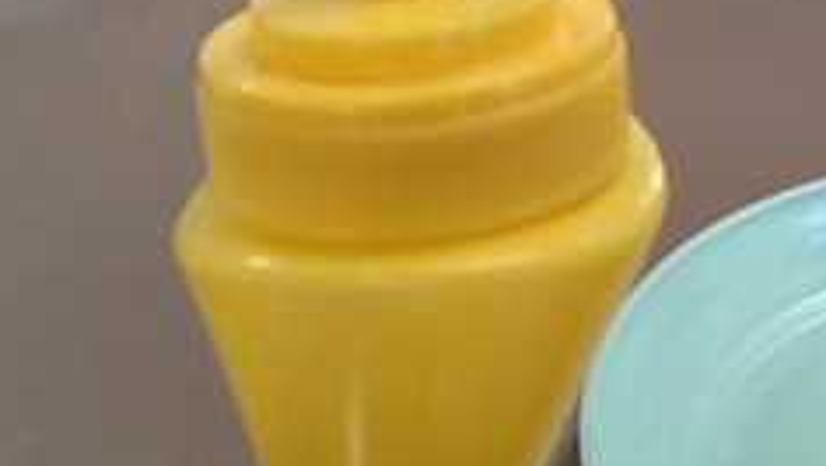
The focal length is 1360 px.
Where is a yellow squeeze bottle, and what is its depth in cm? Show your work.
Pixel: (421, 222)
Endpoints: (185, 206), (597, 334)
Size in pixels = sqrt((597 - 185)^2 + (334 - 206)^2) = 431 px
True size ≈ 3.8 cm
Depth = focal length * true size / size in pixels = 1360 * 3.8 / 431 = 12.0 cm
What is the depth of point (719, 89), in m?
0.463
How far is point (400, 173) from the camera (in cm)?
11.3
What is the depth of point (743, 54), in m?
0.485
